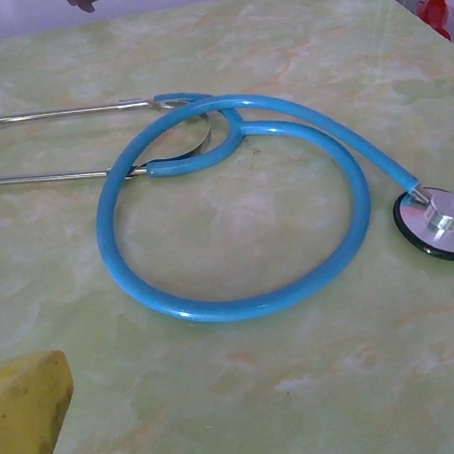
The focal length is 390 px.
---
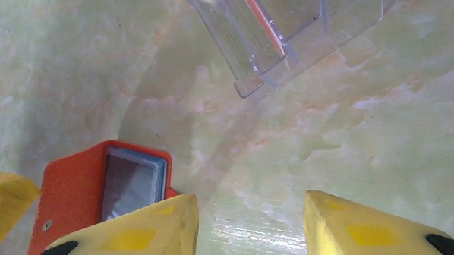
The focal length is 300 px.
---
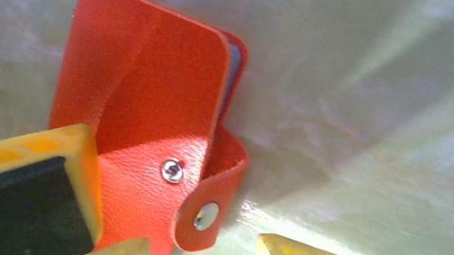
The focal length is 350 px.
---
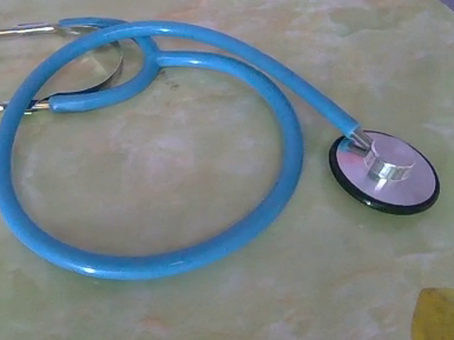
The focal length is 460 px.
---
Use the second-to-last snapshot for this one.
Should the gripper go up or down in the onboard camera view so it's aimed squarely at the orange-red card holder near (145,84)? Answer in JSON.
{"value": "up"}
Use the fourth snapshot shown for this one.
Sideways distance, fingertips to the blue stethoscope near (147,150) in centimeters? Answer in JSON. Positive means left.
{"left_cm": 1.4}
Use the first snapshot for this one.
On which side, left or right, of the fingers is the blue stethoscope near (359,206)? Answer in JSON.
{"value": "right"}
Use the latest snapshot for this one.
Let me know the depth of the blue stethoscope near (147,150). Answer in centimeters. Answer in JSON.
{"value_cm": 21.5}
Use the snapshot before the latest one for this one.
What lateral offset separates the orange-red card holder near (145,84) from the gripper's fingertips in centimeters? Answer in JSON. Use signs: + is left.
{"left_cm": 1.9}
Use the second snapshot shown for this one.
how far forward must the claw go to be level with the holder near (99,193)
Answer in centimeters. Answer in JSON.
{"value_cm": 13.6}
